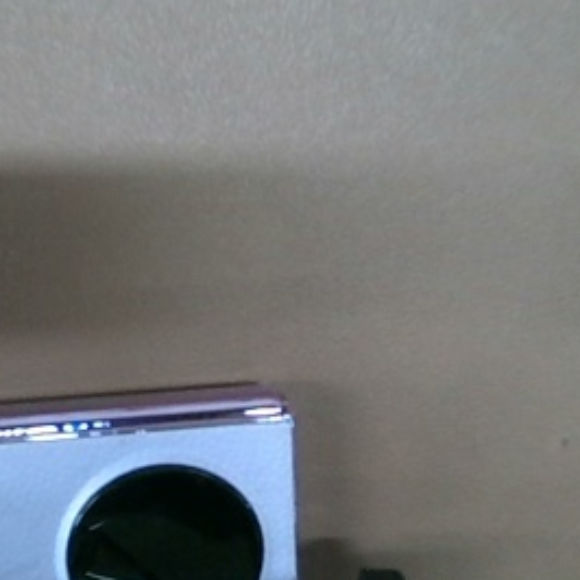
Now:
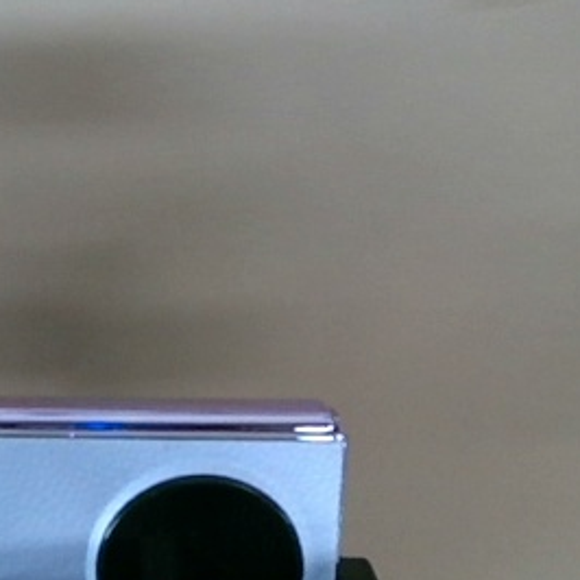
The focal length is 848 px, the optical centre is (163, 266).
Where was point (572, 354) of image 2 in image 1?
out of view
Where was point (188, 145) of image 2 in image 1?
out of view
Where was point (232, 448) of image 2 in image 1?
moved
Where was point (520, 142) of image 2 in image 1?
out of view
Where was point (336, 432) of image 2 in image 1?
moved
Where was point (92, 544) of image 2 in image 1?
moved
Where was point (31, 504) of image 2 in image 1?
moved
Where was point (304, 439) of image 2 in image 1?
moved
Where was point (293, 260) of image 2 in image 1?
out of view
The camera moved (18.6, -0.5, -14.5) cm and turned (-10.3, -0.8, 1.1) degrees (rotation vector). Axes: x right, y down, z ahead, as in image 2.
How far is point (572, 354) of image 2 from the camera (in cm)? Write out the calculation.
Same point in image 1: out of view, so can't triangulate
Estimated depth ≈ 33.6 cm
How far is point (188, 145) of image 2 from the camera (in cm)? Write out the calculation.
Same point in image 1: out of view, so can't triangulate
Estimated depth ≈ 29.5 cm
